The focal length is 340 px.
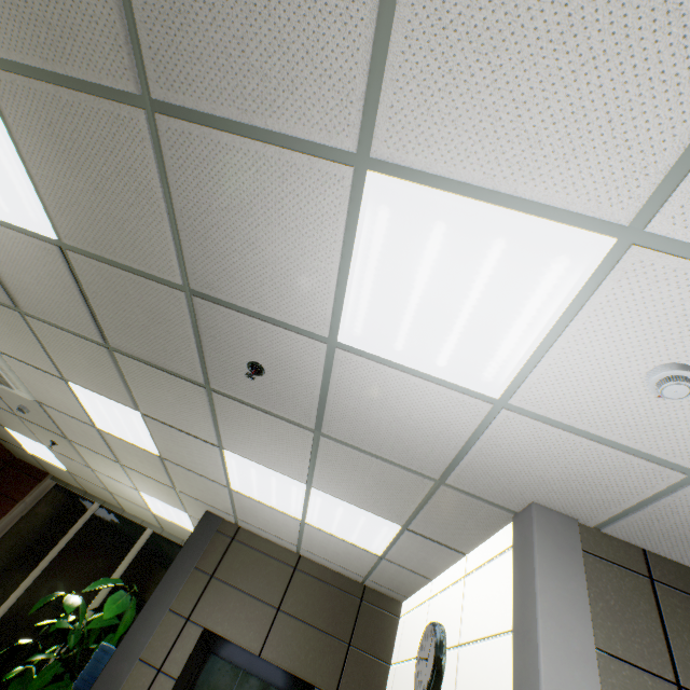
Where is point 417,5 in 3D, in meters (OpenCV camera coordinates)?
(0.22, -1.01, 1.03)

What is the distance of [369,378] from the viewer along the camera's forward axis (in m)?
2.14

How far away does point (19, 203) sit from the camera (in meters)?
2.23

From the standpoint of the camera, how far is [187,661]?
405cm

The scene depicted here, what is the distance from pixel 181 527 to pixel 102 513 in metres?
2.35

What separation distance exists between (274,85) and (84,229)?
1648 millimetres

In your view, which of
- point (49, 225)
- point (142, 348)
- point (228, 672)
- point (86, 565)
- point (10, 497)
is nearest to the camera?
point (49, 225)

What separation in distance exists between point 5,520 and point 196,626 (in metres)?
5.80

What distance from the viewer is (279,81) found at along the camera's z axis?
1.28 meters

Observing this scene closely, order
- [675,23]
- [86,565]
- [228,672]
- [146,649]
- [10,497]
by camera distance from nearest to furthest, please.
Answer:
[675,23] → [146,649] → [228,672] → [86,565] → [10,497]

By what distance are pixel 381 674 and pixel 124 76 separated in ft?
19.8

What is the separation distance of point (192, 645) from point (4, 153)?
5.22 metres

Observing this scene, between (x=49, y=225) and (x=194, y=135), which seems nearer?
(x=194, y=135)

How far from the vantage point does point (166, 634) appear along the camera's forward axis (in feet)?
13.8

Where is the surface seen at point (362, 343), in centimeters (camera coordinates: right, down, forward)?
(10, -1, 197)

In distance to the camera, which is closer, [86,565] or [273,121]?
[273,121]

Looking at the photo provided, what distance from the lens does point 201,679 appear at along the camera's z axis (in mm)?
5758

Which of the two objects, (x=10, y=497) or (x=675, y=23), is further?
(x=10, y=497)

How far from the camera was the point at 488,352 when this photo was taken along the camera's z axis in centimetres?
171

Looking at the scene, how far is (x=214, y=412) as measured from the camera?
317 cm

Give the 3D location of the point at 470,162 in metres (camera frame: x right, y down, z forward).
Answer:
(0.45, -0.65, 1.23)

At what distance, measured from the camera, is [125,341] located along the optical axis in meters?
2.88

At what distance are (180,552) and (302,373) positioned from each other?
13.7 ft
